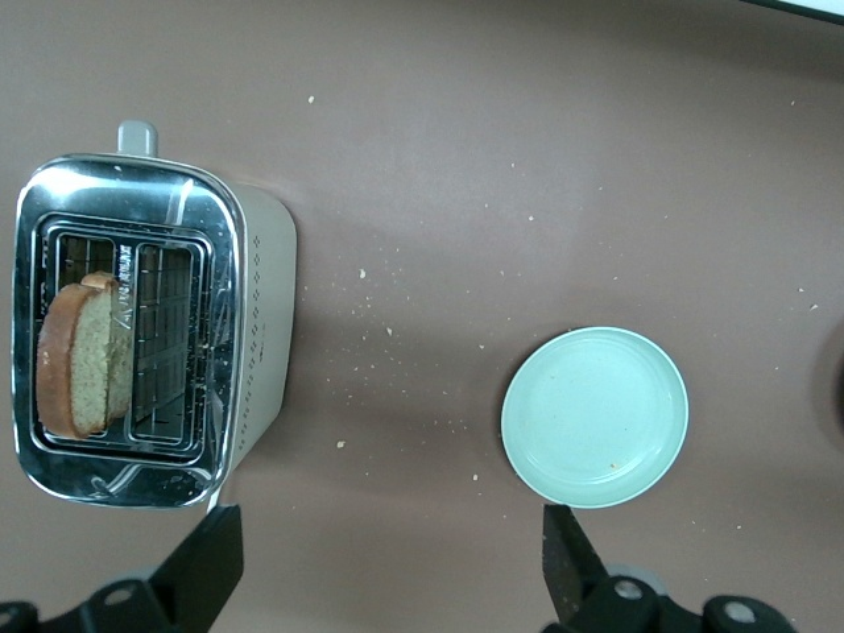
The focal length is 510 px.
Pushing the blue plate located at 596,405 rightward: does that bring it nearer the image centre? Format: JSON
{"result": "no"}

If the blue plate located at 596,405 were pushed a little toward the right edge of the frame, would it get farther from the centre? Format: JSON
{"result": "yes"}

